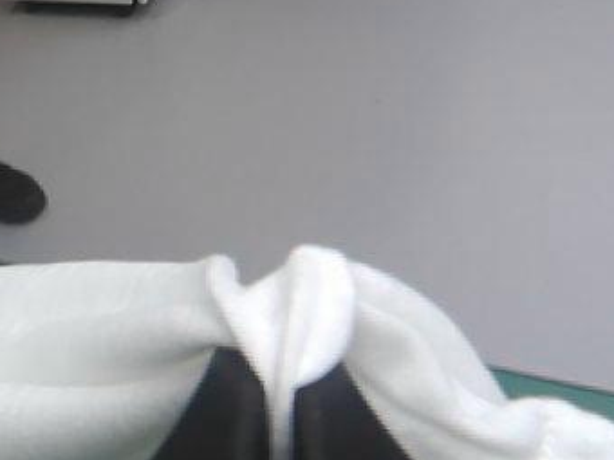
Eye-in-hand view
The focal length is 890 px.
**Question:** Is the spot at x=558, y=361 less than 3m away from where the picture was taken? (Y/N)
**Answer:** Y

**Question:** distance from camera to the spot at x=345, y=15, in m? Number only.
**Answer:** 2.00

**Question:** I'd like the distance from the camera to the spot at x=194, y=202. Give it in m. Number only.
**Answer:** 1.63

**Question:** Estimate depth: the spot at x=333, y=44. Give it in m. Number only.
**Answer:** 1.93

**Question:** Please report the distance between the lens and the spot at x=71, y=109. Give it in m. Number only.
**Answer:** 1.87

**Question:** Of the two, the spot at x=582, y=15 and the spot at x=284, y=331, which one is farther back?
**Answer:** spot at x=582, y=15

